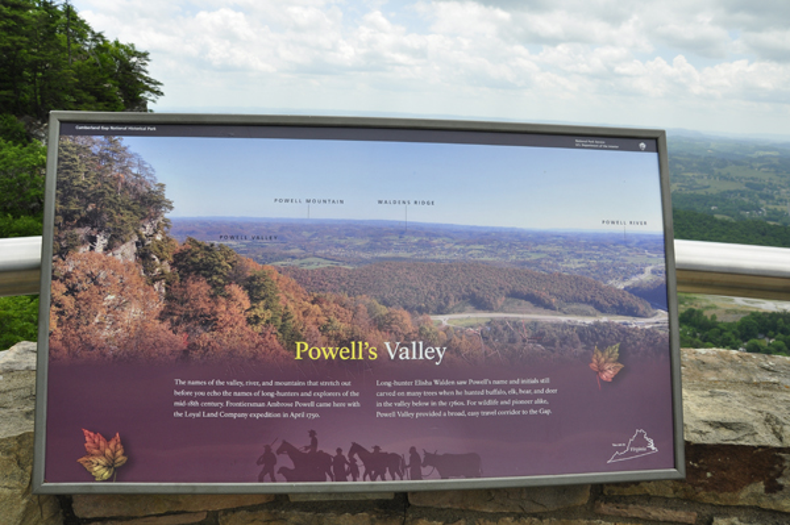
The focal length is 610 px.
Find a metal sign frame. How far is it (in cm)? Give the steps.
Position in the image: (344, 133)
Opposite edges: (44, 291), (676, 280)
Apparent size = √((676 − 44)² + (291 − 280)²) = 632 px
Physical size ≈ 91.0 cm
Distance = focal length × physical size ÷ apparent size = 610 × 91.0 ÷ 632 = 87.8 cm
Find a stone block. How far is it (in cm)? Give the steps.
Position in the image: (504, 499)
Opposite edges: (408, 500), (589, 498)
Apparent size = √((589 − 408)² + (500 − 498)²) = 181 px
Physical size ≈ 29.5 cm
Distance = focal length × physical size ÷ apparent size = 610 × 29.5 ÷ 181 = 99.4 cm
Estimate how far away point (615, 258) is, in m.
0.922
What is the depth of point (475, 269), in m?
0.890
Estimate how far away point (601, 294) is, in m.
0.914
